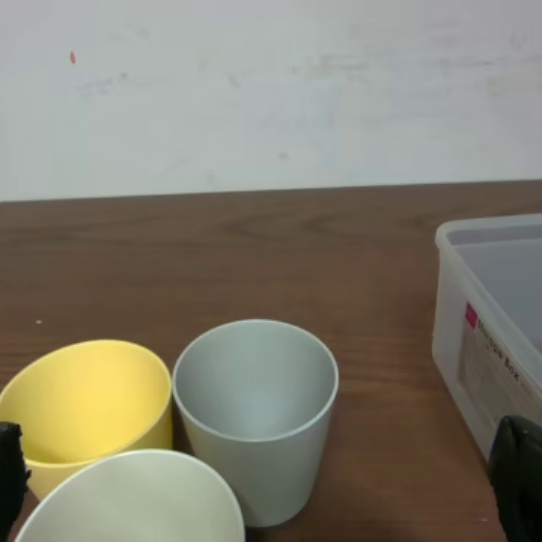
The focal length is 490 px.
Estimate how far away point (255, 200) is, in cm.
57.4
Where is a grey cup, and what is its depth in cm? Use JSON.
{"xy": [255, 369], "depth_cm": 26.7}
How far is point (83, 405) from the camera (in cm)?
25.6
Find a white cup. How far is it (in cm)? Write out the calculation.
Pixel: (148, 496)
Opposite edges: (48, 495), (232, 495)
Apparent size = 232 − 48 = 184 px
Physical size ≈ 6.6 cm
Distance from the camera = focal length × physical size / apparent size = 490 × 6.6 / 184 = 17.6 cm
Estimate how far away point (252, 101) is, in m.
0.538
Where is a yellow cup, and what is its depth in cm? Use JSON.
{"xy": [85, 399], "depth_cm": 25.5}
